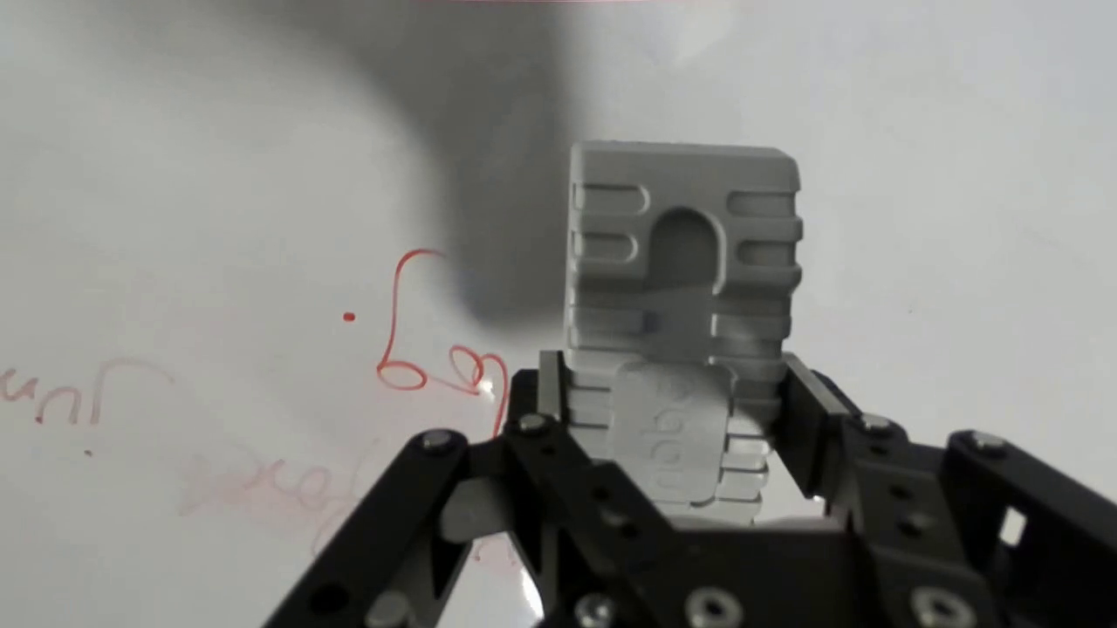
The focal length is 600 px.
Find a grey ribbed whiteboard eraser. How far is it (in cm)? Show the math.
Position in the image: (684, 273)
Edges: (564, 327), (785, 337)
Size in the image = √((785 - 564)² + (337 - 327)²) = 221 px
Real size ≈ 5.5 cm
Depth = focal length · real size / size in the image = 600 · 5.5 / 221 = 14.9 cm
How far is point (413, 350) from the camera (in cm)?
29.3
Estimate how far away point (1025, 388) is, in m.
0.354
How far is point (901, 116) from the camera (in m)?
0.309
